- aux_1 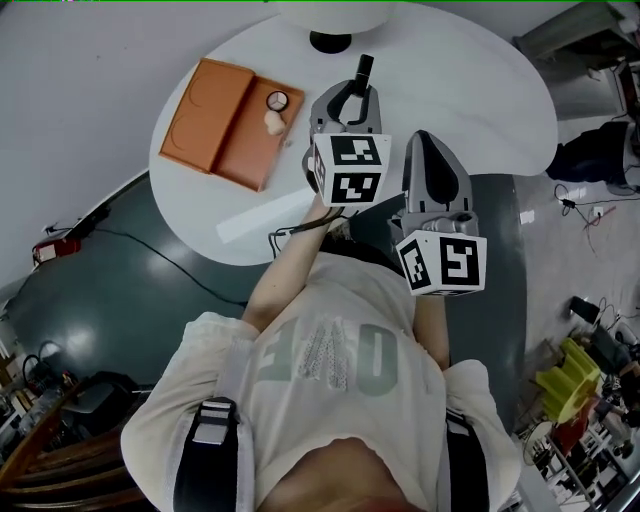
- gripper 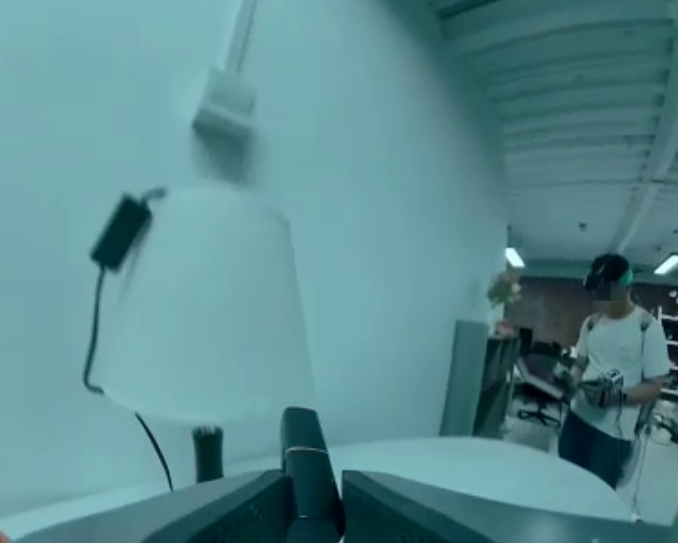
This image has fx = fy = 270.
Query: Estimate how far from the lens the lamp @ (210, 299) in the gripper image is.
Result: 19.1 centimetres
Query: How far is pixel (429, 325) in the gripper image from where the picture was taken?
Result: 91.8 centimetres
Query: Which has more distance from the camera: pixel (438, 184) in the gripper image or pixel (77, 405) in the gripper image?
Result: pixel (438, 184) in the gripper image
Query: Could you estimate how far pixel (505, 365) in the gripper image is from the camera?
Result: 133.9 centimetres
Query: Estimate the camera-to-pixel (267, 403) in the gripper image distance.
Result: 18.8 centimetres
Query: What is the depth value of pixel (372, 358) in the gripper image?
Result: 68.1 centimetres
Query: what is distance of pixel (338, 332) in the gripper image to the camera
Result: 59.2 centimetres
